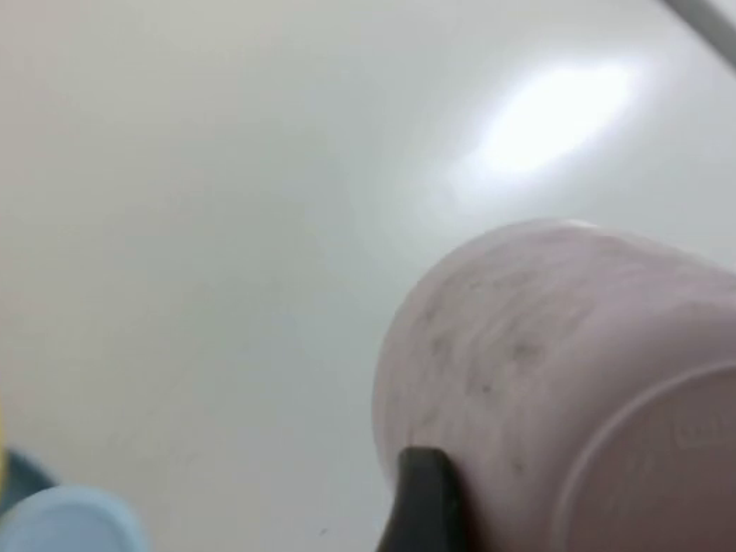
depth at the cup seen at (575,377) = 0.095 m
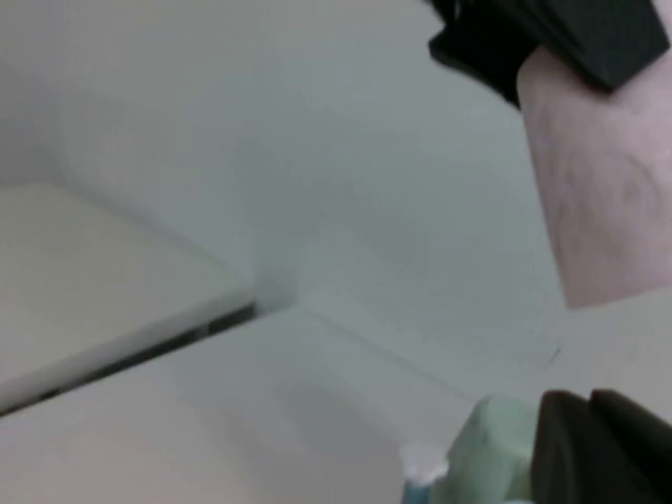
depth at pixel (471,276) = 0.682 m
